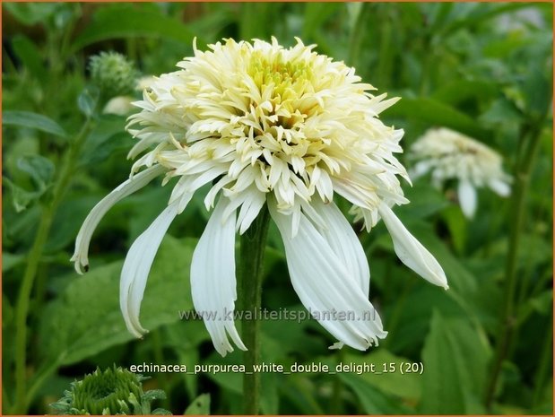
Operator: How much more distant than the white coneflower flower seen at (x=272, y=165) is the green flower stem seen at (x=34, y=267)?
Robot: 6.1 cm
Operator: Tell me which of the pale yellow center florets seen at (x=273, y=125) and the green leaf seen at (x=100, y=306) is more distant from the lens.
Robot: the green leaf
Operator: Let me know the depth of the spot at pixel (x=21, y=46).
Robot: 35.1 cm
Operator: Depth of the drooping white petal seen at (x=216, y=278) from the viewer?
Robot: 19.7 cm
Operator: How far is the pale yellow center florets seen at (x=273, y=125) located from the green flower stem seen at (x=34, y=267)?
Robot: 8.7 cm
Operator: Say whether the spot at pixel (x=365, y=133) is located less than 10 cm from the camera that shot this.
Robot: no
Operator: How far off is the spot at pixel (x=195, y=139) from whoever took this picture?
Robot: 21.2 cm
